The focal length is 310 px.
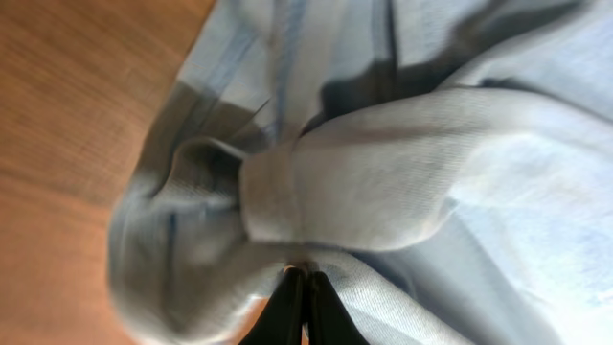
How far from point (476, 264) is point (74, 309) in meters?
0.209

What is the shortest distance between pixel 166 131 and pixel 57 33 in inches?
1.66

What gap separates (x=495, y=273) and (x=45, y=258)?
20.8 cm

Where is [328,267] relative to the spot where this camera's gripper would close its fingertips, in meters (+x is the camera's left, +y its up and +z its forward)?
(-0.007, 0.004, 0.003)

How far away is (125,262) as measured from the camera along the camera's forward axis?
0.140m

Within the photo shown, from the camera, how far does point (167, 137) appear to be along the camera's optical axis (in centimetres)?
11.5

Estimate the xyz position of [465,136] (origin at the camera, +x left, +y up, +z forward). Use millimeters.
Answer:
(-48, 11, 94)

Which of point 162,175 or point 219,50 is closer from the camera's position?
point 219,50

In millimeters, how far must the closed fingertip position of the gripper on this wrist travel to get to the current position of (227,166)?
53

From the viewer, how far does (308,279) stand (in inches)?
3.47

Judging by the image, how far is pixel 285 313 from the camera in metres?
0.066

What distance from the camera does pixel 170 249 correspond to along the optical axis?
5.25 inches

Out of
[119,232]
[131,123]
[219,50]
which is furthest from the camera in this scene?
[119,232]

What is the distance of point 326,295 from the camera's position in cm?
7.4

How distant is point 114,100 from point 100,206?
0.051m

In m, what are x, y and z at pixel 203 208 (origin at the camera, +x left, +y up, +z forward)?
(0.042, -0.014, 0.126)

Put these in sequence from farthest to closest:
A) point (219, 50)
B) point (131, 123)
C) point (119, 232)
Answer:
1. point (119, 232)
2. point (131, 123)
3. point (219, 50)

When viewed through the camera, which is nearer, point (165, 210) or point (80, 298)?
point (165, 210)

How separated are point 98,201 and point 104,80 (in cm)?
5.5

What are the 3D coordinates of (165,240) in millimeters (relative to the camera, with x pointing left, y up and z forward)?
(61, -29, 133)

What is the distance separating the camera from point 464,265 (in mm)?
136

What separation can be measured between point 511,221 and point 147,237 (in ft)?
0.506

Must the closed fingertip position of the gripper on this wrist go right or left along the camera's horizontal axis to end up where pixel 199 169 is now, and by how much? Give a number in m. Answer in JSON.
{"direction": "left", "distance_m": 0.041}

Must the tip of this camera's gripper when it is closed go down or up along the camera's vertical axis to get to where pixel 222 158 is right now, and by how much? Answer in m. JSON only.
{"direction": "up", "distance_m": 0.039}

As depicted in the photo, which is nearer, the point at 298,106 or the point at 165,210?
the point at 298,106

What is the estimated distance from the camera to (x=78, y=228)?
13.7 centimetres

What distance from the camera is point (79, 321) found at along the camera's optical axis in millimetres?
177
